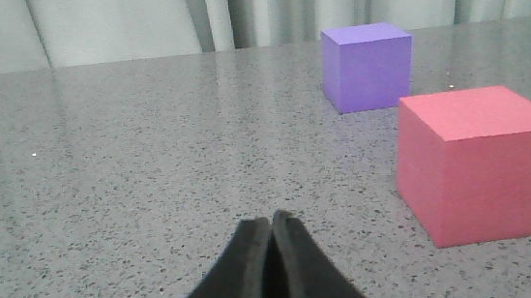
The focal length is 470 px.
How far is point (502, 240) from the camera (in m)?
0.236
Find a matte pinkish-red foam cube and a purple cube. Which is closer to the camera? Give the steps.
Matte pinkish-red foam cube: at (482, 152), depth ≈ 21.5 cm
Purple cube: at (366, 57), depth ≈ 38.3 cm
Comparison: 21.5 < 38.3
Closer to the camera: matte pinkish-red foam cube
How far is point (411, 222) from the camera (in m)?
0.255
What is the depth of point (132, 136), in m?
0.395
